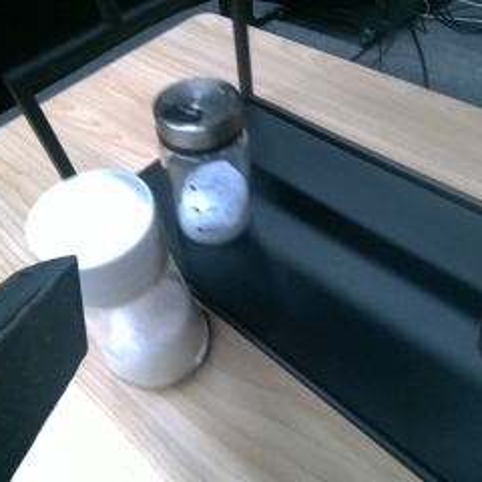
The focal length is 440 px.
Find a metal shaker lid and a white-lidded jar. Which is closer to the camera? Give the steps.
Metal shaker lid: pixel (199, 111), depth ~ 25.2 cm
White-lidded jar: pixel (93, 221), depth ~ 17.9 cm
Comparison: 17.9 < 25.2
Closer: white-lidded jar
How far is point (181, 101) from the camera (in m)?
0.258
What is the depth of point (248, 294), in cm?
29.5
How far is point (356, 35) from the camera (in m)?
1.670
